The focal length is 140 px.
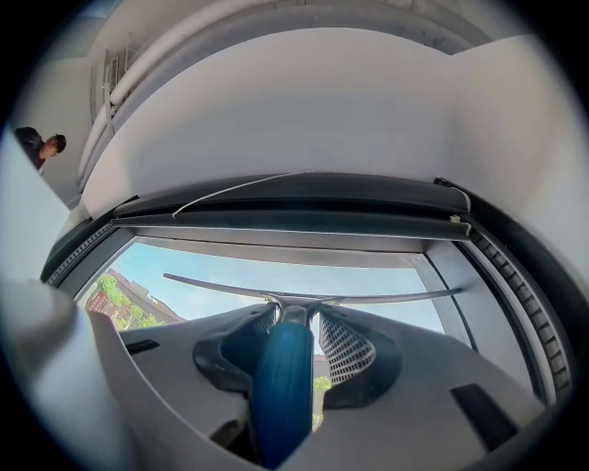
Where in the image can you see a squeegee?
[283, 387]

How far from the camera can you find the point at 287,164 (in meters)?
0.22

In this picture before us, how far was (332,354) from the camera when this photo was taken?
0.08 m

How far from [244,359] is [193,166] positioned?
0.35 meters

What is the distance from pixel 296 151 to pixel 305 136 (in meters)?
0.03

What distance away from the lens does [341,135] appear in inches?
7.17

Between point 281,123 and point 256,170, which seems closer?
point 281,123

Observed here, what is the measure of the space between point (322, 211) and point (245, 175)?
191 mm

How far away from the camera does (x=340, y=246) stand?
0.20 meters

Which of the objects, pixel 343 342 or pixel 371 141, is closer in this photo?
pixel 343 342

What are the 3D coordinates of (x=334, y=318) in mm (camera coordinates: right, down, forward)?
(24, 53, 82)

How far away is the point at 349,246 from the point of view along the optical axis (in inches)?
7.77

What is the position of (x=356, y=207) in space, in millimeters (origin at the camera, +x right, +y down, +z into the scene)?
(59, -30, 133)

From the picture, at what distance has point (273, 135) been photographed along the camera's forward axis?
7.73 inches

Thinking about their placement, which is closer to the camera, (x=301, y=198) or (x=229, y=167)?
(x=301, y=198)

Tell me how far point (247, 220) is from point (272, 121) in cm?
17.5

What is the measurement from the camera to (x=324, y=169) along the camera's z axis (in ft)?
0.72

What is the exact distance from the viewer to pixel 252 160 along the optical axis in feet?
0.74
